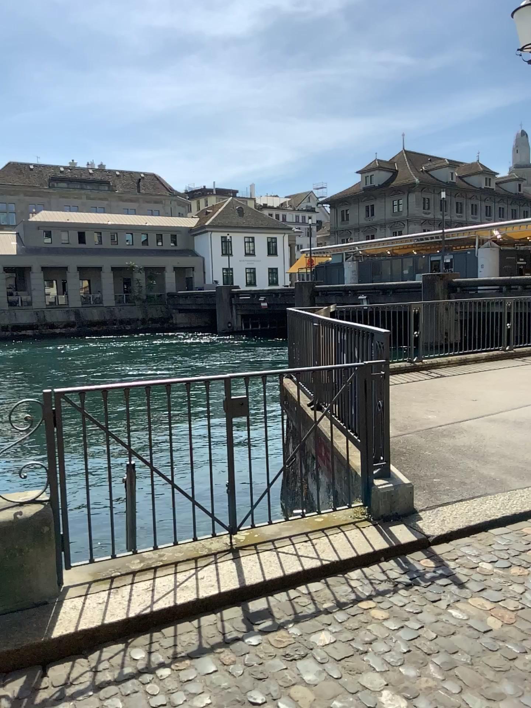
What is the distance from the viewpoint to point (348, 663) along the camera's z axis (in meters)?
2.39

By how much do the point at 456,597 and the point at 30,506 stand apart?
2.13 meters

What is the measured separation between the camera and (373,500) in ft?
12.8

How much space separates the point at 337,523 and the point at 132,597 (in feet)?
4.51

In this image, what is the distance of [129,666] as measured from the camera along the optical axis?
249cm

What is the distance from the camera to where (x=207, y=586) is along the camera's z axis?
3.10m

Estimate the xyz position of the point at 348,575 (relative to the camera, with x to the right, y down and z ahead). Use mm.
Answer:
(438, 1194, 3148)

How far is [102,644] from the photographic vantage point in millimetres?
2674

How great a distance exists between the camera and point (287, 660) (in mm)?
2439

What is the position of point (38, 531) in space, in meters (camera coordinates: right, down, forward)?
(-1.14, 0.90, 2.94)

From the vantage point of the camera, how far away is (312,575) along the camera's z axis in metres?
3.17

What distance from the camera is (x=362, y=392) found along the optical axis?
3994mm

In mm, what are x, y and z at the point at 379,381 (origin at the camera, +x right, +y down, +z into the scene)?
(769, 204, 4031)

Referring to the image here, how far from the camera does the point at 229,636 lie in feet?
8.69
